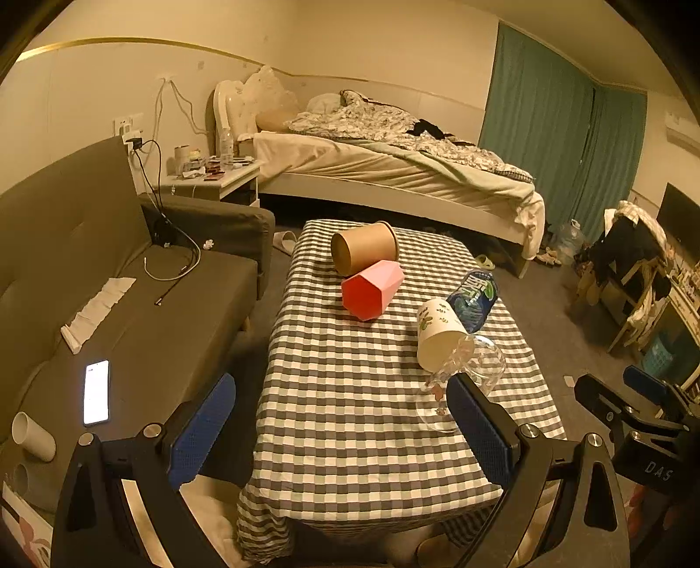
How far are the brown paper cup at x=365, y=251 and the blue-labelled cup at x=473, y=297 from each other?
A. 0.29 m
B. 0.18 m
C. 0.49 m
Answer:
B. 0.18 m
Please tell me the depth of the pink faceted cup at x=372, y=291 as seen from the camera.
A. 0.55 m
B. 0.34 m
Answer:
B. 0.34 m
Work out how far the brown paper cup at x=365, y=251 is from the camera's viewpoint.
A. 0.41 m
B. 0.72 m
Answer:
A. 0.41 m
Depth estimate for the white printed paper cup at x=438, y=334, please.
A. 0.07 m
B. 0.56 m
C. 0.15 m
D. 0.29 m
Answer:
D. 0.29 m
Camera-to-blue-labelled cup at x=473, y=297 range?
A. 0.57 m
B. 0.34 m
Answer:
B. 0.34 m
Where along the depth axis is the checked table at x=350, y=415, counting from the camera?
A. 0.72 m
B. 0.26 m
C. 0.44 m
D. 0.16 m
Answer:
B. 0.26 m
